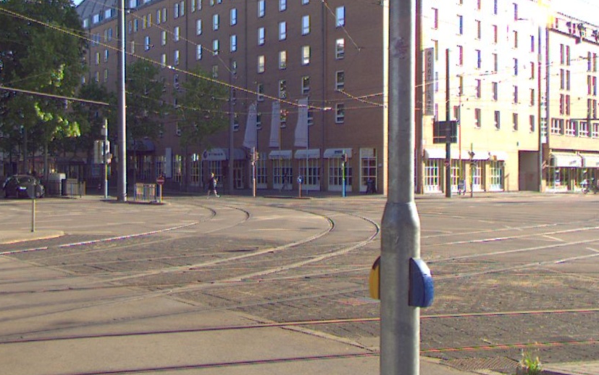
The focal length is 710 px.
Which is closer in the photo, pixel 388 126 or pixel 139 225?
pixel 388 126

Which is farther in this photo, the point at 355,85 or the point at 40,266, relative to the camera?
the point at 355,85

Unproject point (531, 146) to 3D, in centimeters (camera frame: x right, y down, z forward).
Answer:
(2502, -437, 8280)

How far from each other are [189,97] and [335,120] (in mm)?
15110

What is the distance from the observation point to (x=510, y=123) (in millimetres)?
78130

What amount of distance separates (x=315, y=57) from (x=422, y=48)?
9.43m

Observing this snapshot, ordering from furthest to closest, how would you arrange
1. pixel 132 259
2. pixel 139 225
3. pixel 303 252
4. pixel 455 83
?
pixel 455 83
pixel 139 225
pixel 303 252
pixel 132 259

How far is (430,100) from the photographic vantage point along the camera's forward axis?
64.4 m

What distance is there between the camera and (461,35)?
231 feet

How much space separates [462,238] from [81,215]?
12.6m

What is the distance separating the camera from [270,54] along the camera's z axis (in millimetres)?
71107

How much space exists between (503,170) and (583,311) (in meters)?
70.3

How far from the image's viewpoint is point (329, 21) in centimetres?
6491

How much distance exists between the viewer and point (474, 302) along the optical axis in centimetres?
942

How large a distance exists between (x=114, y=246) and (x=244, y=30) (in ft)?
204

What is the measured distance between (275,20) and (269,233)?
55.1m

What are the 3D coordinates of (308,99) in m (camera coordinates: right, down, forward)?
(0.76, -7.91, 66.93)

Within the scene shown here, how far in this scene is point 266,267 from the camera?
1204 centimetres

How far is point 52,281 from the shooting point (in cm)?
1003

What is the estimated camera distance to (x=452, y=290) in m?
10.3

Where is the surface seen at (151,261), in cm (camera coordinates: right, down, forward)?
(-262, 125, 1236)

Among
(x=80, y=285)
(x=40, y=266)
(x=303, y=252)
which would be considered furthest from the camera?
(x=303, y=252)

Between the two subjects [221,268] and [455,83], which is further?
[455,83]
